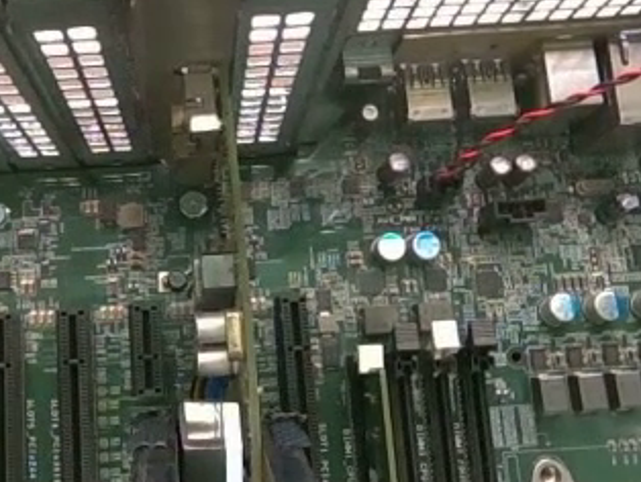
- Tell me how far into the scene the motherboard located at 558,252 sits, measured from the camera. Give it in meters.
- 0.246 meters
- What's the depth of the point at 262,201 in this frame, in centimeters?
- 23.8 centimeters
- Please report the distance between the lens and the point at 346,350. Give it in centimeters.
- 23.3 centimeters
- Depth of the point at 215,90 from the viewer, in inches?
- 6.6 inches
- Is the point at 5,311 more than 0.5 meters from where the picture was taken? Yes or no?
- No
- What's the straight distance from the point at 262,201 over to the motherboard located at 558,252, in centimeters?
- 8.7 centimeters
